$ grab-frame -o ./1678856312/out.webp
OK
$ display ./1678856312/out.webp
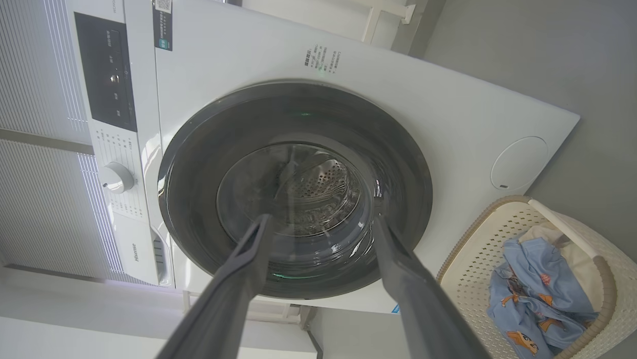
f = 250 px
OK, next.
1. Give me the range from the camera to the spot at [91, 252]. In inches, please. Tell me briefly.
77.7 in or so.
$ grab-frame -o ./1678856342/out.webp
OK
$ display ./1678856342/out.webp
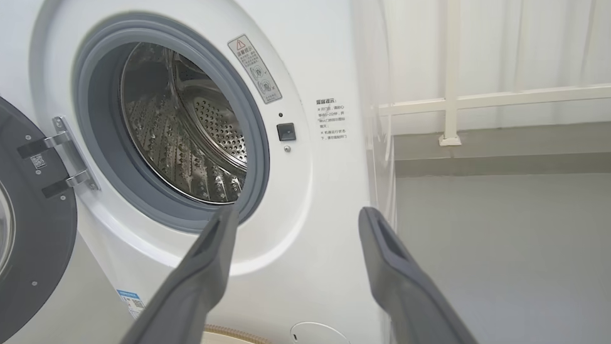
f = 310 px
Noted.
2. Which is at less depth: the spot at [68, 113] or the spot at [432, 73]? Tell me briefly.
The closer one is the spot at [68, 113].
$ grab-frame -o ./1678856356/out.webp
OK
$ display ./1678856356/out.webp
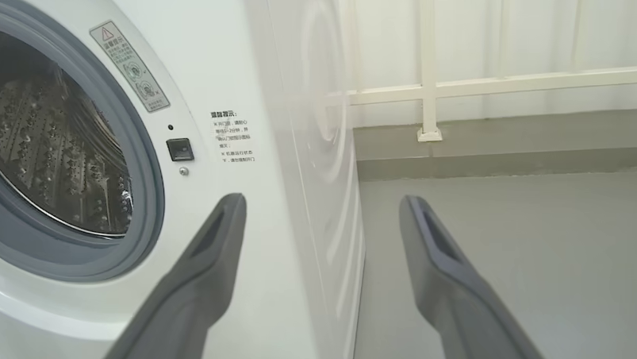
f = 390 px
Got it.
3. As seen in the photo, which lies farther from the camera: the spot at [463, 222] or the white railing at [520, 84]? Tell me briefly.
The white railing at [520, 84], it's more distant.
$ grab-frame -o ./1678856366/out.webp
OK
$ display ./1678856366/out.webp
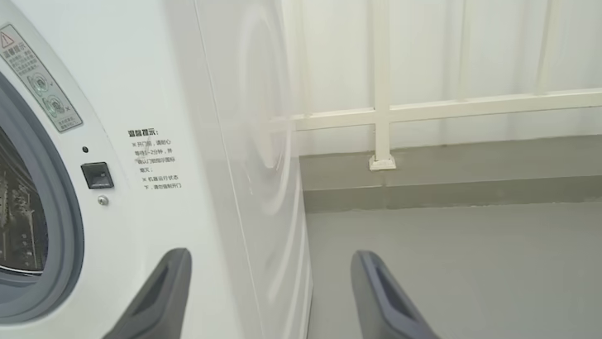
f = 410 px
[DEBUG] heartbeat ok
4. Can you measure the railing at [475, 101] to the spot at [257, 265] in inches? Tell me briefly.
~38.5 in
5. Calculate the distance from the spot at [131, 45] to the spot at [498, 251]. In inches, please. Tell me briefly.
roughly 35.9 in
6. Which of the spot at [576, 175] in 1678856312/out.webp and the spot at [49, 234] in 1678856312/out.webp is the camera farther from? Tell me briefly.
Farther: the spot at [49, 234] in 1678856312/out.webp
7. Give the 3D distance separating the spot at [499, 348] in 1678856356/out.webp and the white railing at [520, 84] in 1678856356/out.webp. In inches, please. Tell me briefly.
Around 49.5 in.
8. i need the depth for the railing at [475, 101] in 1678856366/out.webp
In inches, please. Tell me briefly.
About 47.0 in from the camera.
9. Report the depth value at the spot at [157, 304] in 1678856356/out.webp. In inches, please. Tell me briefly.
Close to 2.9 in.
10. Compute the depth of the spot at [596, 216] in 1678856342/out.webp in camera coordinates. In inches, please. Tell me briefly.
I'd say 32.6 in.
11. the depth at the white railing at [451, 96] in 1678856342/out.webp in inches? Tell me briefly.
The camera is 46.2 in from the white railing at [451, 96] in 1678856342/out.webp.
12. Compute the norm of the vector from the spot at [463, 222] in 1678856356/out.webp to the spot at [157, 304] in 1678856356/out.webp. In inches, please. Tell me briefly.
approx 38.6 in
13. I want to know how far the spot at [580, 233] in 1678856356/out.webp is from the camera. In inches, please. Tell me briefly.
Maybe 34.5 in.
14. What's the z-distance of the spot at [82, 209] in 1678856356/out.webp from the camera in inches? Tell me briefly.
Depth: 26.4 in.
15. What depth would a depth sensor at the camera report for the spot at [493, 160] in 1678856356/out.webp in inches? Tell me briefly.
Estimated at 44.3 in.
